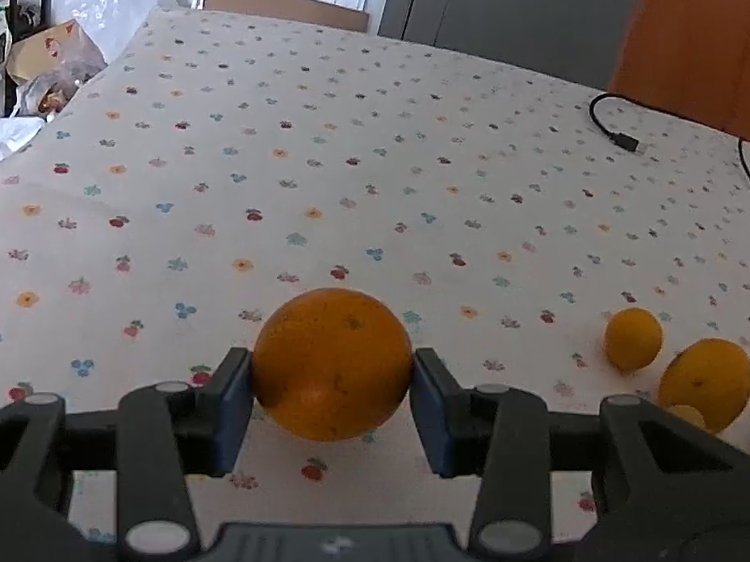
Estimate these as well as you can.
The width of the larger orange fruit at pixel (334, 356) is 3.7 centimetres.
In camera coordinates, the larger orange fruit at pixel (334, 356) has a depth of 13.1 centimetres.
